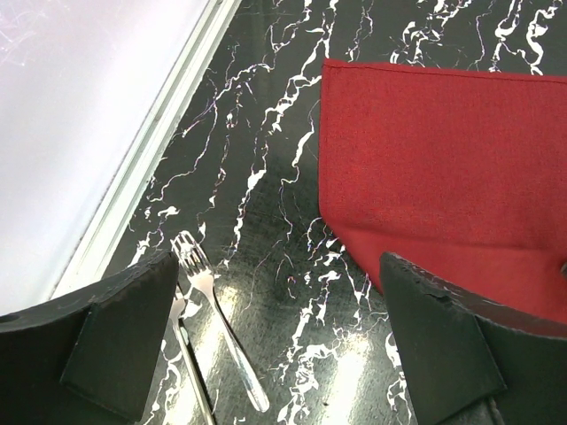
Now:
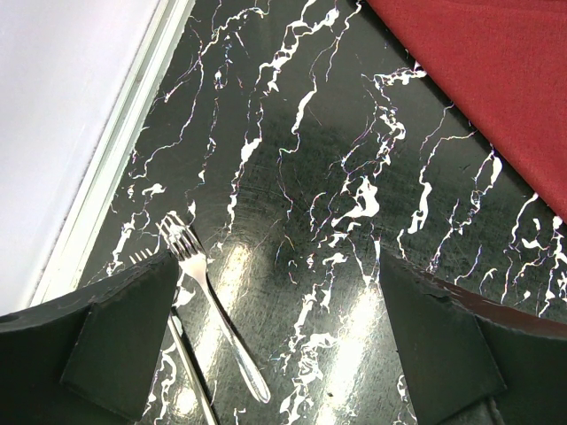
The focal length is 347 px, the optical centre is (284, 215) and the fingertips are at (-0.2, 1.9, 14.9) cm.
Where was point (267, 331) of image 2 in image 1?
[267, 342]
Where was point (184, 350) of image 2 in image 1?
[189, 359]
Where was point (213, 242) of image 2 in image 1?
[220, 259]
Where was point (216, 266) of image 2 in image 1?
[222, 281]
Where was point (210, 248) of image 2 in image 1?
[217, 264]
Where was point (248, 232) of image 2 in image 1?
[252, 251]
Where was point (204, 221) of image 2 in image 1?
[212, 241]
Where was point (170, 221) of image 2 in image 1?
[182, 239]
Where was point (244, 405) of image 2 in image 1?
[243, 413]
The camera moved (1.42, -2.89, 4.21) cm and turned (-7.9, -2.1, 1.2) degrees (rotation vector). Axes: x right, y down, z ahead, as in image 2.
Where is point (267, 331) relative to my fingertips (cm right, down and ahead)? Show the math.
In image 1: (267, 342)
Lens distortion: small
Without the rotation = (267, 342) rotated by (7.9, 2.1, -1.2) degrees = (282, 290)
Disparity in y = 290 - 331 = -41 px
Pixels from centre = 290 - 215 = 75 px
Depth = (focal length · move down - pixels from centre · move ahead) / disparity = (347 · (-2.89) - 75 · 4.21) / (-41) = (-1002.83 - 315.75) / (-41) = -1318.58 / (-41) = 32.2 cm
Right of the camera = (x - centre x) · depth / focal length = (267 - 284) · 32.2 / 347 = -1.6 cm
Down from the camera = (y - centre y) · depth / focal length = (331 - 215) · 32.2 / 347 = 10.8 cm
From the fingertips = (right, down, depth) - fingertips = (-1.6, 10.8, 32.2) - (-0.2, 1.9, 14.9) = (-1.4, 8.9, 17.3) cm
Is that point where the fingertips would close? no
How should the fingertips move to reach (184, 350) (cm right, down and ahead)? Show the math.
In image 1: (189, 359)
Lens distortion: small
Without the rotation = (189, 359) rotated by (7.9, 2.1, -1.2) degrees = (209, 306)
Disparity in y = 306 - 350 = -44 px
Pixels from centre = 306 - 215 = 91 px
Depth = (focal length · move down - pixels from centre · move ahead) / disparity = (347 · (-2.89) - 91 · 4.21) / (-44) = (-1002.83 - 383.11) / (-44) = -1385.94 / (-44) = 31.5 cm
Right of the camera = (x - centre x) · depth / focal length = (184 - 284) · 31.5 / 347 = -9.1 cm
Down from the camera = (y - centre y) · depth / focal length = (350 - 215) · 31.5 / 347 = 12.3 cm
From the fingertips = (right, down, depth) - fingertips = (-9.1, 12.3, 31.5) - (-0.2, 1.9, 14.9) = (-8.9, 10.4, 16.6) cm
Is that point where the fingertips would close? no
